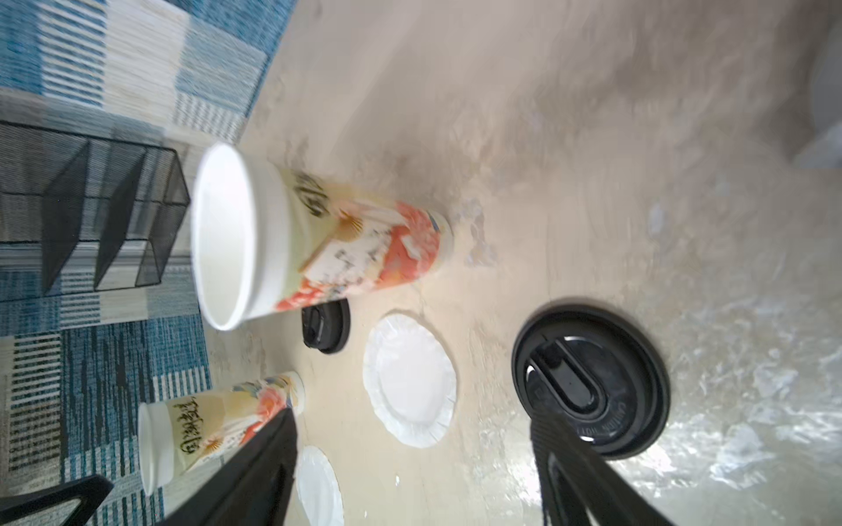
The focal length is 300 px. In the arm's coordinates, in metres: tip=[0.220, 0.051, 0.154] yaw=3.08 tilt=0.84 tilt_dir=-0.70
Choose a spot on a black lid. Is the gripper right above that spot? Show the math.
Black lid: pixel (590, 380)
Going straight down, the gripper lands at: (551, 345)
Gap right in the image: about 0.023 m
Gap up in the image: about -0.016 m
Image right, in the arm's axes = (cos(yaw), sin(yaw)) = (cos(3.08), sin(3.08)) = (-0.998, 0.062)
Image up, in the arm's axes = (-sin(yaw), cos(yaw)) = (-0.062, -0.998)
Move = gap right * image right + gap up * image up = 0.023 * (-0.998, 0.062) + (-0.016) * (-0.062, -0.998) = (-0.022, 0.017) m
New position = tip + move = (0.220, 0.051) + (-0.022, 0.017) = (0.198, 0.068) m
Length of the move = sqrt((-0.022)^2 + 0.017^2) = 0.028 m
Lined up (within 0.02 m)? 0.028 >= 0.02, so no
